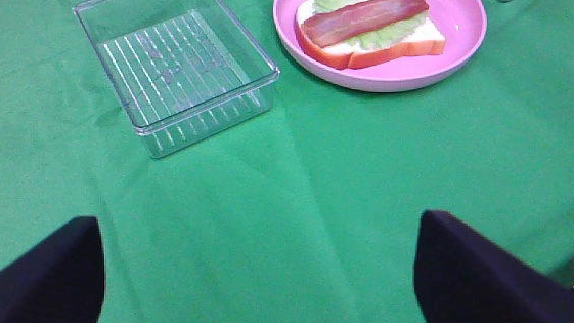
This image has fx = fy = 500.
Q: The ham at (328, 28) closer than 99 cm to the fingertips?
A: yes
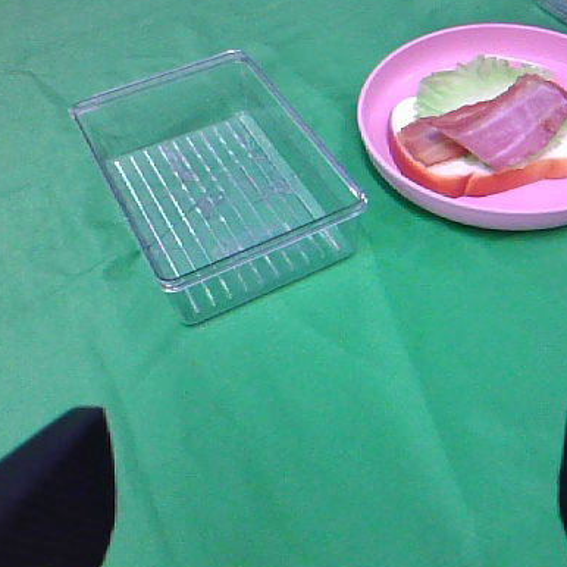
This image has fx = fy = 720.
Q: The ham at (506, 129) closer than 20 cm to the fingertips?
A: no
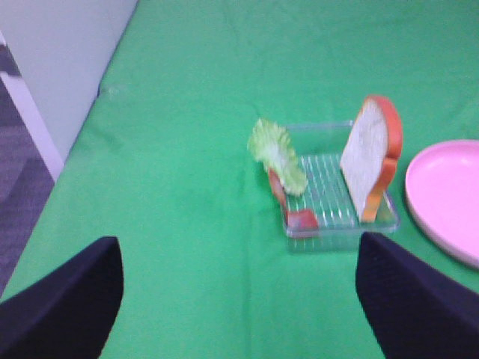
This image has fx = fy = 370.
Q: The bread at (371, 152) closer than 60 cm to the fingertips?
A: yes
